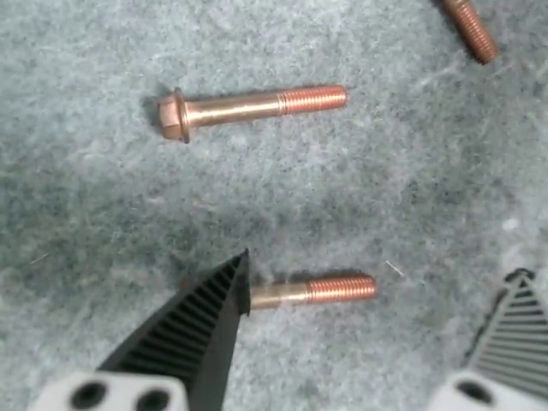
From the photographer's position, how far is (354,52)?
0.167 m

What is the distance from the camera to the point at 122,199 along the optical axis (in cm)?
14.6

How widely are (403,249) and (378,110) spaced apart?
59 millimetres

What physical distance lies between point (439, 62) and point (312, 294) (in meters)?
0.117

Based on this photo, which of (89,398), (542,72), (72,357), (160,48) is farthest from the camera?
(542,72)

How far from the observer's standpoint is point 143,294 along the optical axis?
0.142m

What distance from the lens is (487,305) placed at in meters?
0.158

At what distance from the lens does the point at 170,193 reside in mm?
149

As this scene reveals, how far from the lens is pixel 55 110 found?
0.147m

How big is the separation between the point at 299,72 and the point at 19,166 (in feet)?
0.375

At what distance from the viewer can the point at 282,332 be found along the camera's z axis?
147mm

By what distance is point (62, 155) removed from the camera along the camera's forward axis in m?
0.145

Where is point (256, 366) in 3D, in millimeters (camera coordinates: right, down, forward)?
(-7, 60, 144)

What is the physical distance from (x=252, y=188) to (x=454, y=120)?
0.094 m

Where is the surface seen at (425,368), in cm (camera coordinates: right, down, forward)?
(5.9, 6.4, 15.1)

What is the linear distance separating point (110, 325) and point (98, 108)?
3.23 inches

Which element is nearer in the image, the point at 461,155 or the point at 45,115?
the point at 45,115

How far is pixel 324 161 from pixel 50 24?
12.2 cm

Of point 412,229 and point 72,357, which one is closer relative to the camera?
point 72,357

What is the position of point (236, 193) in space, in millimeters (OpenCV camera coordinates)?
(-15, -5, 152)

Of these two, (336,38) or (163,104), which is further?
(336,38)

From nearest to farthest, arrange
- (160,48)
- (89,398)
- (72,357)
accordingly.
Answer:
(89,398), (72,357), (160,48)

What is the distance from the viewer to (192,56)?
15.8cm
